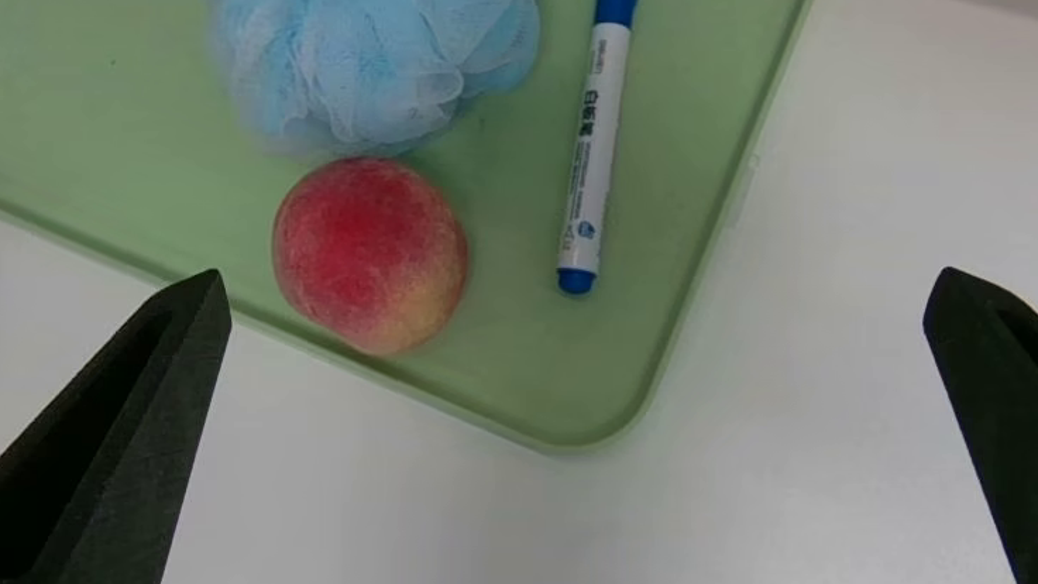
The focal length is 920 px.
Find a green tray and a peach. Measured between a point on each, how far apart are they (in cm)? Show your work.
Green tray: pixel (71, 119), depth ≈ 43.2 cm
Peach: pixel (371, 250), depth ≈ 31.8 cm
Offset across the image ≈ 17.4 cm
Depth offset = 43.2 - 31.8 = 11.4 cm
Total distance = sqrt(offset across the image^2 + depth offset^2) = sqrt(17.4^2 + 11.4^2) = 20.8 cm
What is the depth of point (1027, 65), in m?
0.344
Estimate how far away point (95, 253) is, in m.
0.414
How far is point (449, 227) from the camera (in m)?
0.343
